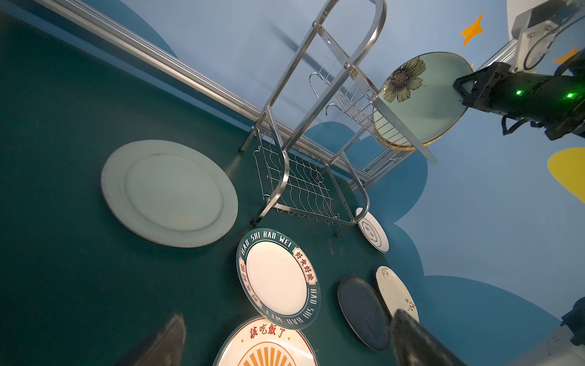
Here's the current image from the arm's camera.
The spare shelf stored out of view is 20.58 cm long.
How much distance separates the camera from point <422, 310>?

I'd estimate 743 millimetres.

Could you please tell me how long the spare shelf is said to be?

20.58 cm

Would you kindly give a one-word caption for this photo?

Plates

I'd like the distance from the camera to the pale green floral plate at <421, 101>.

It's about 469 millimetres away.

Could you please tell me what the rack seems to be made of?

The rack seems to be made of shiny metal.

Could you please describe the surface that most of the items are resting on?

They are resting on a flat, dark green surface.

